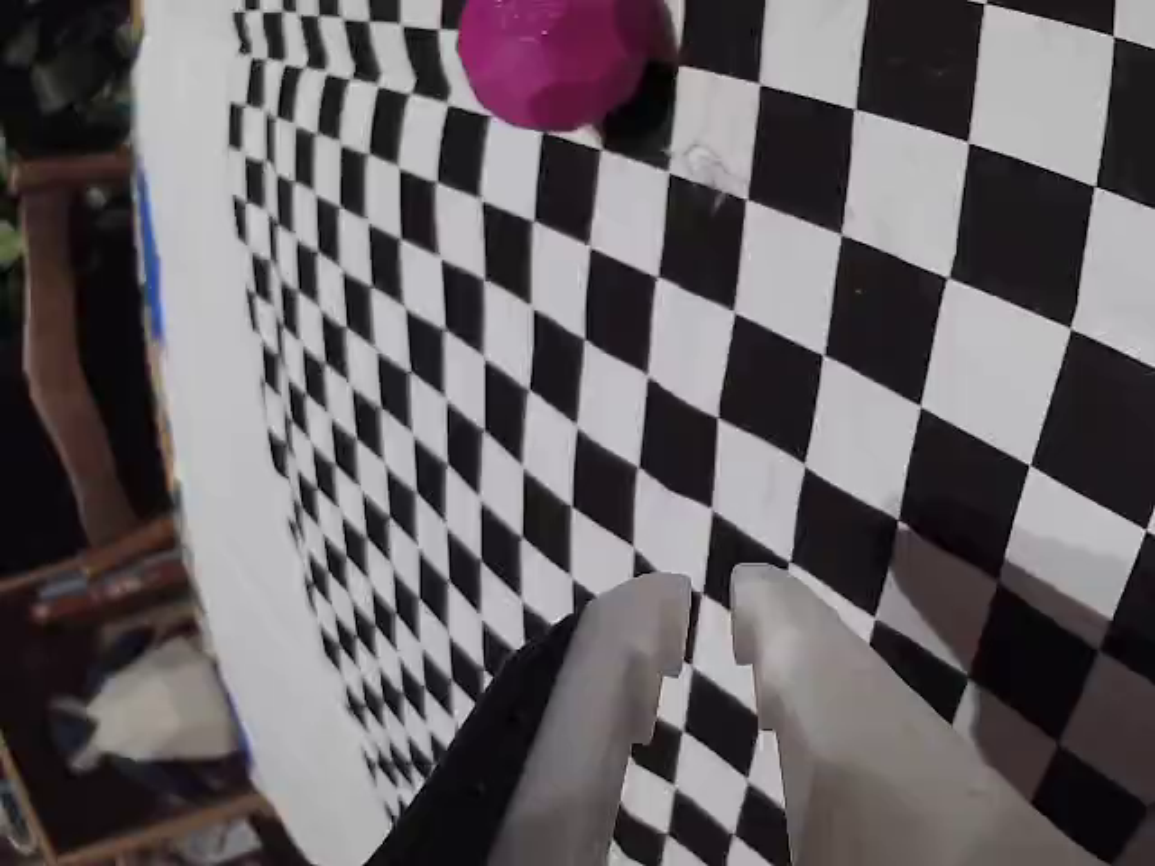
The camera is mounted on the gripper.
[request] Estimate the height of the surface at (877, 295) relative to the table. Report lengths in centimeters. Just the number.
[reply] 0.0
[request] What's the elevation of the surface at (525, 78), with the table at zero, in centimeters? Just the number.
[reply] 2.7
